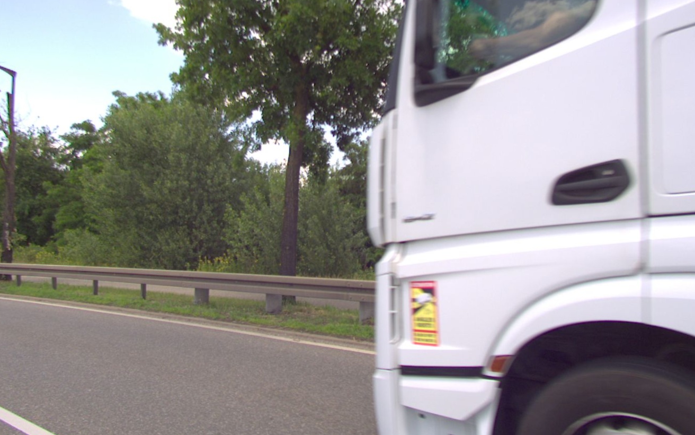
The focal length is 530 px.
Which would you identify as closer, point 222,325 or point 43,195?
point 222,325

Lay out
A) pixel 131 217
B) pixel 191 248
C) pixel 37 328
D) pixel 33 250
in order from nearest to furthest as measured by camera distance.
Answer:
1. pixel 37 328
2. pixel 191 248
3. pixel 131 217
4. pixel 33 250

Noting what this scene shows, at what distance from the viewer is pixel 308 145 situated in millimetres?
9491

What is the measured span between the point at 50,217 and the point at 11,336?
32619 mm

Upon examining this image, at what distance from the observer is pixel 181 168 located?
1903cm

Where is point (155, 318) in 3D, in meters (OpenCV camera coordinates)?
(-4.24, 2.15, 11.42)

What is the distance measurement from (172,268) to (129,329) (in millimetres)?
8700

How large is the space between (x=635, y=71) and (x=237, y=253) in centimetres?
1681

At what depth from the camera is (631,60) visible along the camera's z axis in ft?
6.81

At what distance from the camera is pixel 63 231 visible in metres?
34.0

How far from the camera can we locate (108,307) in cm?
1333

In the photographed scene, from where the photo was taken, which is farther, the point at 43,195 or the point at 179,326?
the point at 43,195

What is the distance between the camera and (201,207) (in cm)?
2102

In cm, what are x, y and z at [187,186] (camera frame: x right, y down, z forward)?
(-585, -109, 1906)

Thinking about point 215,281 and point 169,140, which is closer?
point 215,281

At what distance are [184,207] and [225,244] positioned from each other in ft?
6.70

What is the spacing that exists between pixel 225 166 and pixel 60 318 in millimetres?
10471

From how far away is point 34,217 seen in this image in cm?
3746

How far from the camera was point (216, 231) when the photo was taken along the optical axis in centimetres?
1992

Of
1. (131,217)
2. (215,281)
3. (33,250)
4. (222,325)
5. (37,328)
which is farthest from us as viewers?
(33,250)

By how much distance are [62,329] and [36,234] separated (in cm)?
3083

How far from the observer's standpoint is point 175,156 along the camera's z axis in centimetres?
1885

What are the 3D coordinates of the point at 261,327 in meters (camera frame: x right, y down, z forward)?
(-1.58, 1.95, 9.54)
